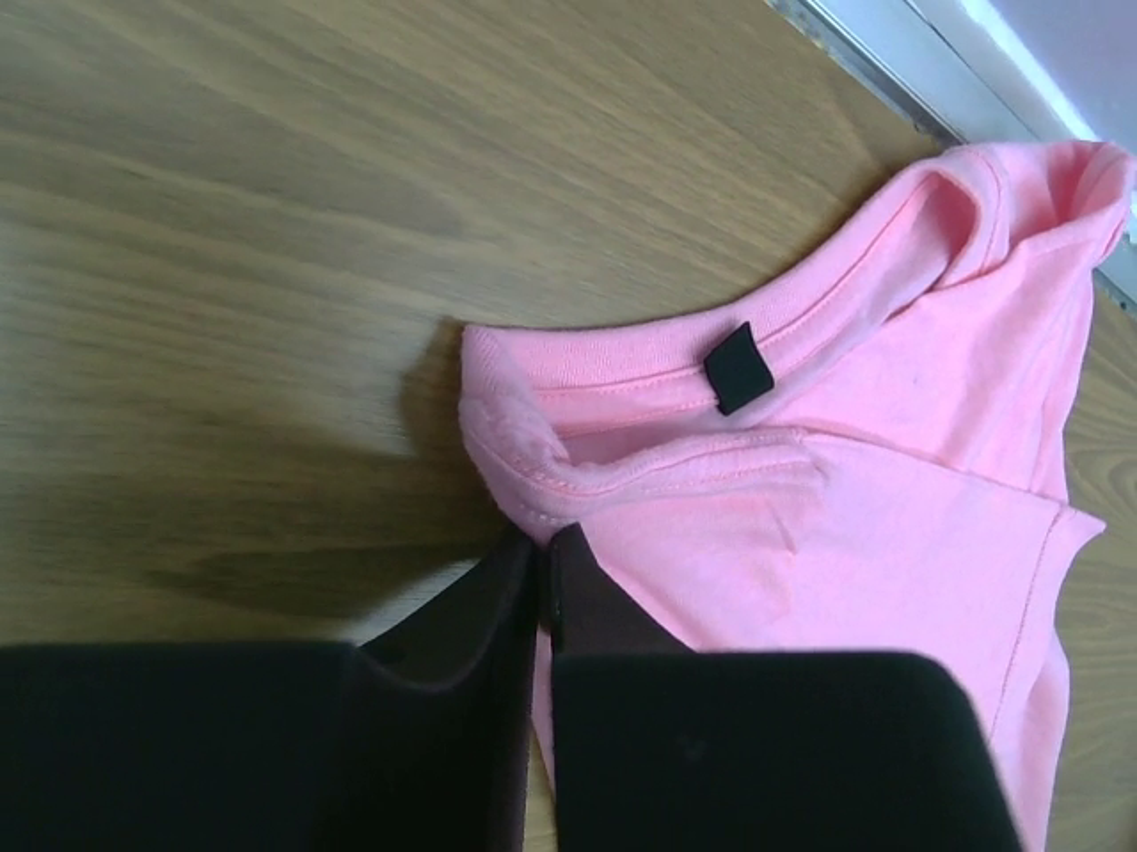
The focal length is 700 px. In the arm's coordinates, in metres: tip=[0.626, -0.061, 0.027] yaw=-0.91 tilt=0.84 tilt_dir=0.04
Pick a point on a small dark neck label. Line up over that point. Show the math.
Small dark neck label: at (738, 368)
Where the gripper would land: (544, 510)
Gap right in the image ≈ 0.051 m
Gap up in the image ≈ 0.028 m
Image right, in the arm's axes = (cos(yaw), sin(yaw)) = (cos(-0.91), sin(-0.91)) = (0.614, -0.790)
Image up, in the arm's axes = (-sin(yaw), cos(yaw)) = (0.790, 0.614)
Move = gap right × image right + gap up × image up = 0.051 × (0.614, -0.790) + 0.028 × (0.790, 0.614) = (0.053, -0.023) m
Goal = tip + move = (0.626, -0.061) + (0.053, -0.023) = (0.679, -0.084) m
Length of the move = √(0.053² + (-0.023)²) = 0.058 m
Lined up before moving (within 0.02 m)? 0.058 ≥ 0.02, so no
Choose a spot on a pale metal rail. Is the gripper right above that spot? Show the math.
Pale metal rail: at (924, 54)
Where the gripper would land: (544, 510)
Gap right in the image ≈ 0.119 m
Gap up in the image ≈ 0.106 m
Image right, in the arm's axes = (cos(yaw), sin(yaw)) = (cos(-0.91), sin(-0.91)) = (0.614, -0.790)
Image up, in the arm's axes = (-sin(yaw), cos(yaw)) = (0.790, 0.614)
Move = gap right × image right + gap up × image up = 0.119 × (0.614, -0.790) + 0.106 × (0.790, 0.614) = (0.157, -0.029) m
Goal = tip + move = (0.626, -0.061) + (0.157, -0.029) = (0.783, -0.090) m
Length of the move = √(0.157² + (-0.029)²) = 0.160 m
Lined up (within 0.02 m)? 0.160 ≥ 0.02, so no
